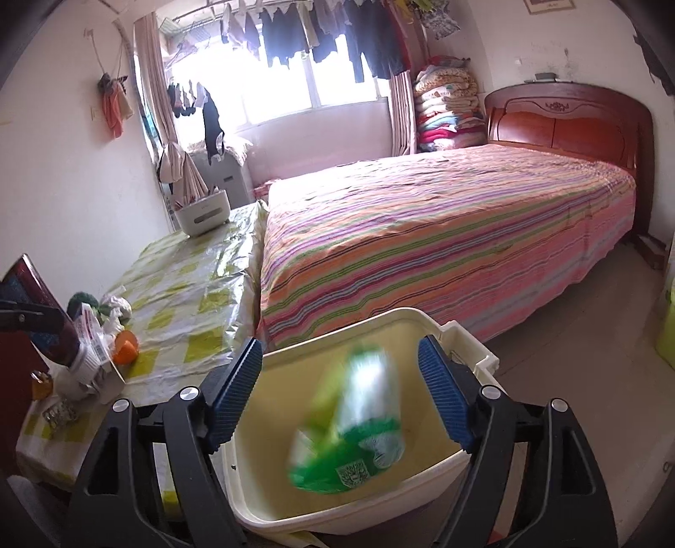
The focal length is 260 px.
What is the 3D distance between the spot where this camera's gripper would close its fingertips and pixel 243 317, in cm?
25.6

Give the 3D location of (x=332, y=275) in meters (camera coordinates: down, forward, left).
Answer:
(-0.002, 0.428, 0.010)

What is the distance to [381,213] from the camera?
1.743ft

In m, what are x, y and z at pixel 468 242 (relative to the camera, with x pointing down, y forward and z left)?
(-0.069, 0.478, -0.264)

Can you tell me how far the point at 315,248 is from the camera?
0.45 metres

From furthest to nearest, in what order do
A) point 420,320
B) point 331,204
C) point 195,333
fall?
point 331,204 > point 195,333 > point 420,320

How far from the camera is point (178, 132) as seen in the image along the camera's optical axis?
4.816 ft

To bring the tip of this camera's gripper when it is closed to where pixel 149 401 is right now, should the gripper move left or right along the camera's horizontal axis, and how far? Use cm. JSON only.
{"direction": "left", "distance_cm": 21.2}

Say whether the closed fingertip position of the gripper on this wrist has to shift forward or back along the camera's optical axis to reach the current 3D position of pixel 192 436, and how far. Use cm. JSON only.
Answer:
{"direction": "back", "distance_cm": 7.8}

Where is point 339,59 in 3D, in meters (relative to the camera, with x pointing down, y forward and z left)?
(-2.396, 2.122, -0.011)

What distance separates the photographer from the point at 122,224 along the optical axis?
0.96 m

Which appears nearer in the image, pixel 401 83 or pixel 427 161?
pixel 427 161

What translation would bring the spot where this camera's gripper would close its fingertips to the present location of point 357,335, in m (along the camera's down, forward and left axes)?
(0.023, 0.126, -0.018)

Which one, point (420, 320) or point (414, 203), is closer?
point (420, 320)

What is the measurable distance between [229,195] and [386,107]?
203.0cm

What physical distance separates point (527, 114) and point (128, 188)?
2868 mm

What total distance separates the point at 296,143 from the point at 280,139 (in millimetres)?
183

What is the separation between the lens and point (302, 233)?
55.6 centimetres

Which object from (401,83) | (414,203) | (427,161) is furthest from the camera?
(401,83)

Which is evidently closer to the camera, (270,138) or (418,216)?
(418,216)

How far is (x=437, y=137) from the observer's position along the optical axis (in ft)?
7.27

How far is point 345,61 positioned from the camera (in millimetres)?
2150

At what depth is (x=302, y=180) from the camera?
1341mm

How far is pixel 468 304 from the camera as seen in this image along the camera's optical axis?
52.8 centimetres

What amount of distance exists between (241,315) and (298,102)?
2.80 m

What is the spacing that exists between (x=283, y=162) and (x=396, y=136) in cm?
131.0

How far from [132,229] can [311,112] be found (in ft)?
7.25
